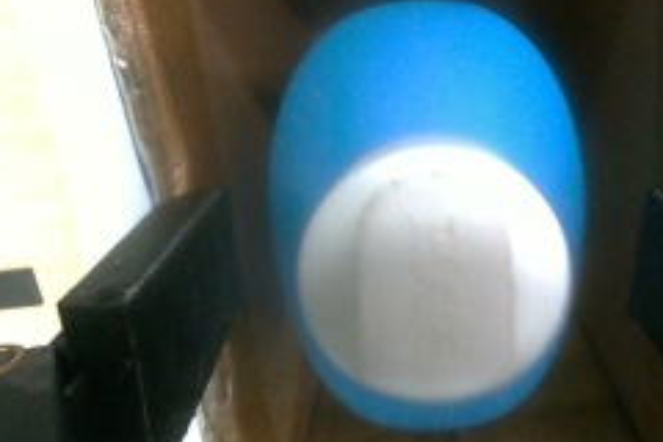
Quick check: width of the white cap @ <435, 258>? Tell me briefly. Just about 3.1 centimetres.
